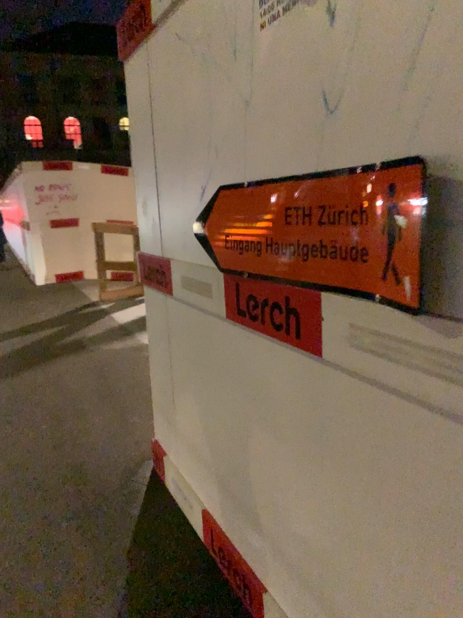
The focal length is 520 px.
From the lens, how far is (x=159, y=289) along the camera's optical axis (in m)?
2.18

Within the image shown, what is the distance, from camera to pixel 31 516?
2.31 m

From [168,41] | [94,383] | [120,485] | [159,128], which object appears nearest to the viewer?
[168,41]

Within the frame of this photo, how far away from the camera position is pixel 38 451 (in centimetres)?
291

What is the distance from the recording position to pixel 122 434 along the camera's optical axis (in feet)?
10.1

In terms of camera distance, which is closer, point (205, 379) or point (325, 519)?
point (325, 519)

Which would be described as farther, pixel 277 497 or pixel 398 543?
pixel 277 497

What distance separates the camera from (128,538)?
2.11 m

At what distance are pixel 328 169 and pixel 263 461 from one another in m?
0.86

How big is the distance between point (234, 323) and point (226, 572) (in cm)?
92

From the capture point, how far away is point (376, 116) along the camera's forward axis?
0.91m

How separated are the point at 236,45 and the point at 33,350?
14.1 ft

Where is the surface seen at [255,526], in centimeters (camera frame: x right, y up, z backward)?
(8, -69, -161)

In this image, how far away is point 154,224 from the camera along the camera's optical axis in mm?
2068

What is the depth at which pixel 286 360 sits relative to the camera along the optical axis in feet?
4.30

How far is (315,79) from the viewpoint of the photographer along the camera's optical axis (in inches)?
41.0

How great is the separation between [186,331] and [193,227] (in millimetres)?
493

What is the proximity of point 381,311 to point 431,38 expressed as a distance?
44cm

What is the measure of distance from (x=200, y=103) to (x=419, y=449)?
3.81 ft

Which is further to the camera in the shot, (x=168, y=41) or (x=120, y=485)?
(x=120, y=485)

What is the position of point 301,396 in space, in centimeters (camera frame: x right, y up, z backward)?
(17, -23, -126)

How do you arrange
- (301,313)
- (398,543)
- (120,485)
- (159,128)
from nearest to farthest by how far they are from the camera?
1. (398,543)
2. (301,313)
3. (159,128)
4. (120,485)

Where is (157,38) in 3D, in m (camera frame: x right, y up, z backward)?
(-0.26, 0.94, -1.86)
